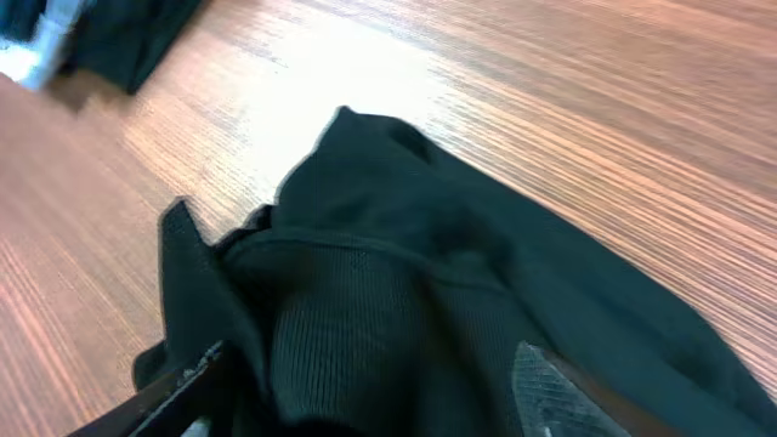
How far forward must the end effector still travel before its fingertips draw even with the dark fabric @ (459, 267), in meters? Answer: 0.073m.
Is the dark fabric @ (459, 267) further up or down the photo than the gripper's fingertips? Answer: Up.
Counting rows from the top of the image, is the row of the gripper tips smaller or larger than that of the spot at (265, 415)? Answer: Smaller.
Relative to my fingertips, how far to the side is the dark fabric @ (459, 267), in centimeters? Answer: Right: 3.2cm.
